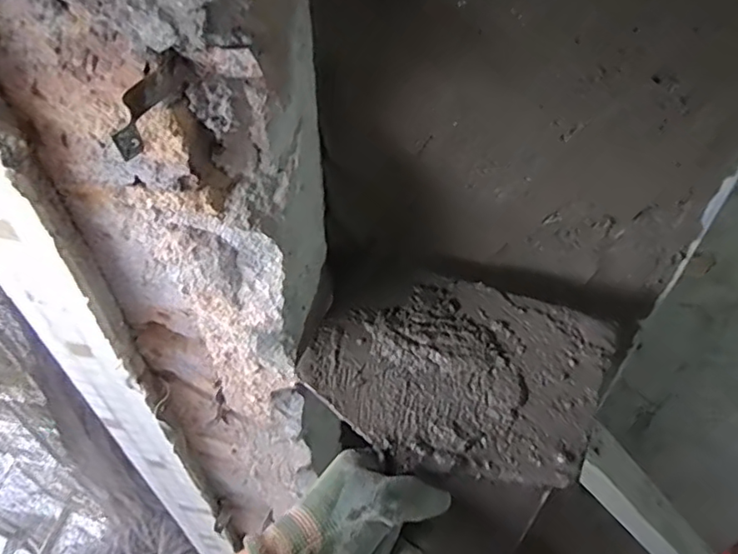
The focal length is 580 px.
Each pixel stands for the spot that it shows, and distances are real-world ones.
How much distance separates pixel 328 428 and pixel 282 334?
0.673 ft

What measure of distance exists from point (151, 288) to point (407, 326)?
22.8 centimetres

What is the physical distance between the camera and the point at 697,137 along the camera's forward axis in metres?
0.432

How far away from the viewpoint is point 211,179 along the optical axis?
422mm

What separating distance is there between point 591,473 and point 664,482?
106.3 centimetres

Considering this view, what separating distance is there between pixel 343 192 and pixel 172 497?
580 mm

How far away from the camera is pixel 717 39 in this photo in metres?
0.381

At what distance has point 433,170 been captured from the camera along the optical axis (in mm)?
512

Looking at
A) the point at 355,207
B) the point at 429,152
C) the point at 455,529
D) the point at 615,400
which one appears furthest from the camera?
the point at 615,400

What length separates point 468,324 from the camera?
0.519 meters

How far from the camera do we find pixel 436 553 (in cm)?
124.9

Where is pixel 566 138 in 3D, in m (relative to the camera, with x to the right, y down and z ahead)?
(0.156, -0.109, 0.458)

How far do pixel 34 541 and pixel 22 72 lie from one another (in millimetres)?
1250

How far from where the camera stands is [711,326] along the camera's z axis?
4.037ft

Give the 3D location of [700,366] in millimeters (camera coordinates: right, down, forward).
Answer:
(747, 203, 1309)

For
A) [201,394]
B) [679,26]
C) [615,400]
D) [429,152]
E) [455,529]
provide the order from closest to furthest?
[679,26], [429,152], [201,394], [455,529], [615,400]

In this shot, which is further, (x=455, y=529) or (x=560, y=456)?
(x=455, y=529)

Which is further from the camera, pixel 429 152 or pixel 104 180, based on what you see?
pixel 429 152

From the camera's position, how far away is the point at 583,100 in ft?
1.417

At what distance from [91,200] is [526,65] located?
1.107 ft

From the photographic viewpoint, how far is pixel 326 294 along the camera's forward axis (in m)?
0.611

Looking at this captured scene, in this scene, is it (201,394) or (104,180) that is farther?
(201,394)

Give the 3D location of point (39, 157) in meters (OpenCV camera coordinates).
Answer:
(-0.225, -0.082, 0.395)
